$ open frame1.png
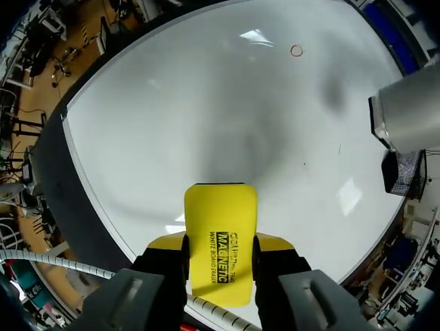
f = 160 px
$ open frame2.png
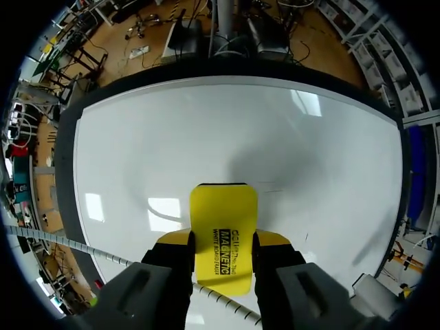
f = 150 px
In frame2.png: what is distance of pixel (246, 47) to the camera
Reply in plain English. Roughly 69.7 centimeters from the viewpoint.
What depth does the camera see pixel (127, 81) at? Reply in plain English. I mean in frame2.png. 18.6 centimeters.
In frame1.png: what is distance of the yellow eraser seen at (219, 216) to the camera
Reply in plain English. Around 9.9 centimeters.
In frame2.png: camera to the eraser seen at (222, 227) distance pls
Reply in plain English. Its depth is about 9.0 centimeters.
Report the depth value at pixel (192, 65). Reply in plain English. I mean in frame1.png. The camera is 17.5 centimeters from pixel (192, 65).
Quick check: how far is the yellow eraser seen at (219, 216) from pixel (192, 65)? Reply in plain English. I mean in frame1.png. About 18.3 centimeters.
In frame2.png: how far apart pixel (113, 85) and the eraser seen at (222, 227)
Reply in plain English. Just about 31.2 centimeters.
